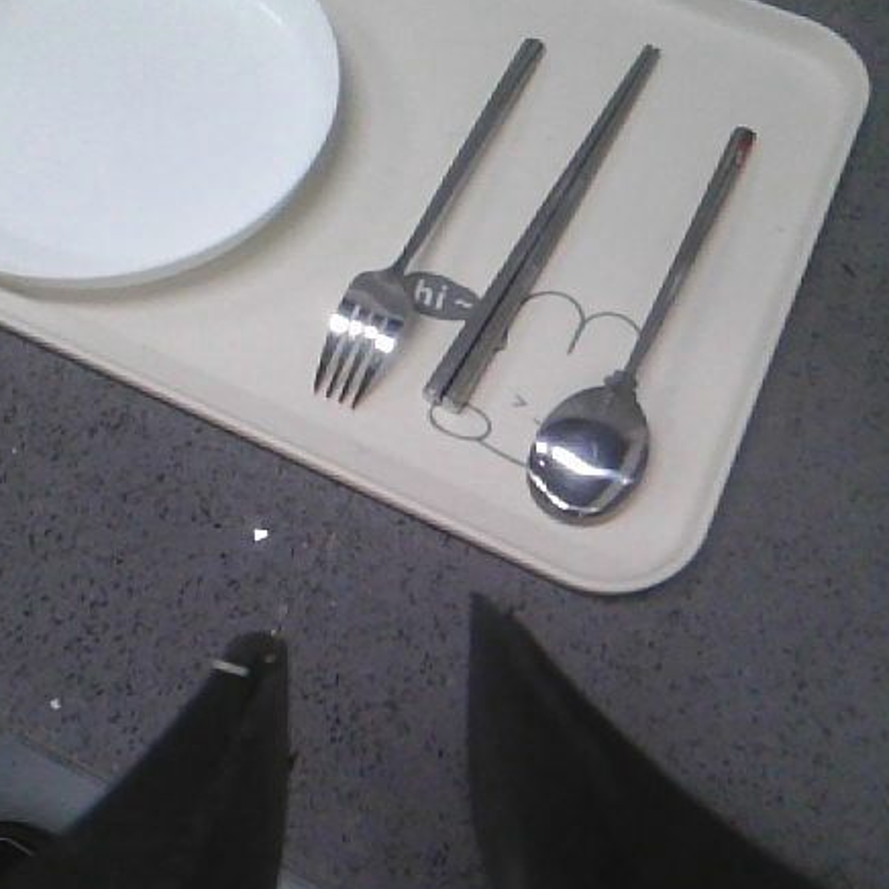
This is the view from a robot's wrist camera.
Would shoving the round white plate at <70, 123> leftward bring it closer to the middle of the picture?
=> no
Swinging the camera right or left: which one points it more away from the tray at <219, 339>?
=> right
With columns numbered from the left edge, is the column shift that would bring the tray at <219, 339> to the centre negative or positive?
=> positive
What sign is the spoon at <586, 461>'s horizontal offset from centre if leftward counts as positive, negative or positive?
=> negative
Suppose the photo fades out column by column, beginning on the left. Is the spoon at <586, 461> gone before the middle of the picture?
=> no
